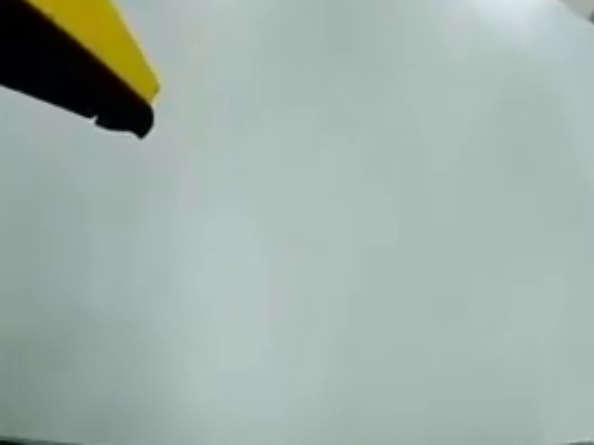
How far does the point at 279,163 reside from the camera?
0.220m

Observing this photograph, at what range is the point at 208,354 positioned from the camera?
0.527ft

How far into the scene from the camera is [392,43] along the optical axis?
318 millimetres

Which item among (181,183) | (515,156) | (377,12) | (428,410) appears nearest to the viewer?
(428,410)

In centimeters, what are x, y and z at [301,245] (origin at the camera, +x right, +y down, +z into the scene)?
(0.2, 1.0, 19.8)

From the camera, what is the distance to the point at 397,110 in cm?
27.2

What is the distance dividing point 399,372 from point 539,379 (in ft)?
0.283

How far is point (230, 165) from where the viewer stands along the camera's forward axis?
0.211m

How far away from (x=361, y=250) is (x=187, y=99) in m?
0.111

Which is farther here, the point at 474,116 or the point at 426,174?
the point at 474,116

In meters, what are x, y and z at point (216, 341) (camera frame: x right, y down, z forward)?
(-0.029, 0.043, 0.164)

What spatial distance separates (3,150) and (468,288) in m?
0.225

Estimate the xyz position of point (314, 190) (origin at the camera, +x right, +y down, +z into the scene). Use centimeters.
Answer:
(0.8, -1.5, 21.7)

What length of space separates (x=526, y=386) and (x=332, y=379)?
0.105m

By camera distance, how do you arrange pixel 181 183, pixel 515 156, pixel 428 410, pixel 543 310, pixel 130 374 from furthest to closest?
pixel 515 156 > pixel 543 310 > pixel 181 183 > pixel 428 410 > pixel 130 374

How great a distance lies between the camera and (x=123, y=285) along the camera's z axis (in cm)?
16.5

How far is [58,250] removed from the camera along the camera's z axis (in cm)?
16.5

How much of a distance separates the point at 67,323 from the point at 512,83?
0.369 meters

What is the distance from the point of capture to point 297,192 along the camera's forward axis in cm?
21.3

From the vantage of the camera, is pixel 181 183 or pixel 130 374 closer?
pixel 130 374

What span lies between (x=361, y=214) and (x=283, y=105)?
2.82 inches

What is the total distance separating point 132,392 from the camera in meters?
0.145

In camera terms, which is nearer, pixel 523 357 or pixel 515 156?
pixel 523 357
